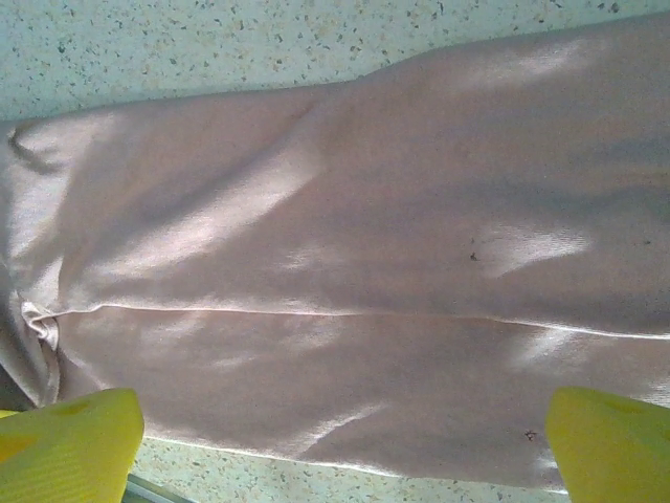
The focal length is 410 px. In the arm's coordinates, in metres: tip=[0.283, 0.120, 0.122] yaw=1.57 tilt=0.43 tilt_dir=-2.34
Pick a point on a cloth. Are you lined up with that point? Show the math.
Cloth: at (361, 272)
Going straight down, the gripper lands at: (414, 291)
Gap right in the picture ≈ -0.027 m
Gap up in the picture ≈ 0.008 m
Picture right, in the arm's axes = (cos(yaw), sin(yaw)) = (cos(1.57), sin(1.57)) = (0.001, 1.000)
Picture up, in the arm's axes = (-sin(yaw), cos(yaw)) = (-1.000, 0.001)
Move = gap right × picture right + gap up × picture up = -0.027 × (0.001, 1.000) + 0.008 × (-1.000, 0.001) = (-0.008, -0.027) m
New position = tip + move = (0.283, 0.120) + (-0.008, -0.027) = (0.275, 0.093) m
Distance to move = √((-0.008)² + (-0.027)²) = 0.028 m
Lined up (within 0.02 m)? 0.028 ≥ 0.02, so no
